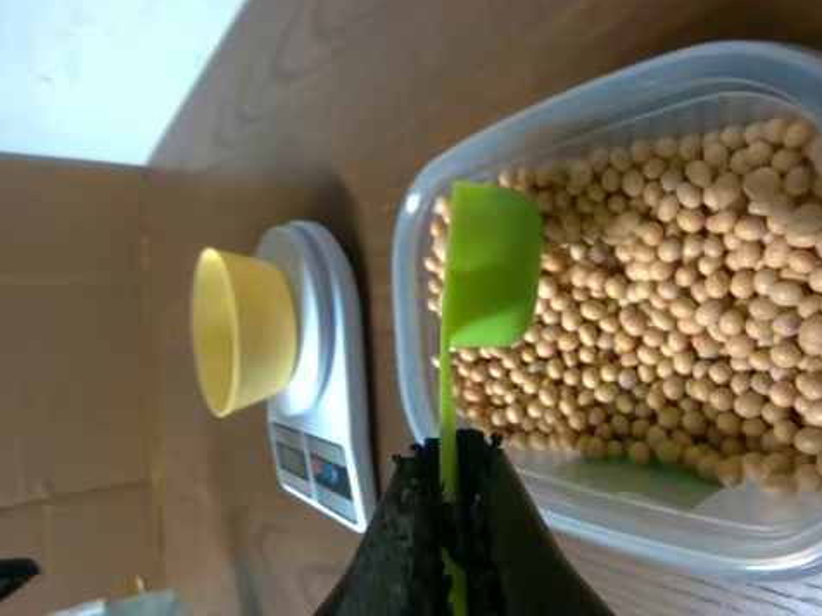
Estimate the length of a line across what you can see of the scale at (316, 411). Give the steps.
Physical size ≈ 21.8 cm
Edge pixels: (302, 221), (325, 513)
Size in pixels = √((325 - 302)² + (513 - 221)²) = 293 px
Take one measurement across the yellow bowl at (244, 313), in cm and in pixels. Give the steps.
Physical size ≈ 10.1 cm
Edge pixels: (244, 256), (244, 406)
Size in pixels = 406 - 256 = 150 px
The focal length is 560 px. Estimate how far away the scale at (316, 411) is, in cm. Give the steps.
Distance = focal length × physical size / size in pixels = 560 × 21.8 / 293 = 41.7 cm
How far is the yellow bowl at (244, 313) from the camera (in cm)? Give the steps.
Distance = focal length × physical size / size in pixels = 560 × 10.1 / 150 = 37.7 cm
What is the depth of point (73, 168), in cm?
102.7
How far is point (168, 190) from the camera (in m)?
0.91
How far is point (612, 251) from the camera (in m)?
0.17
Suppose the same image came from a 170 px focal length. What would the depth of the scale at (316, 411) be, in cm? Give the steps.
Distance = focal length × physical size / size in pixels = 170 × 21.8 / 293 = 12.6 cm
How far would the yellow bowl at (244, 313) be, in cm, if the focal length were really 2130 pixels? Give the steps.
Distance = focal length × physical size / size in pixels = 2130 × 10.1 / 150 = 143.4 cm
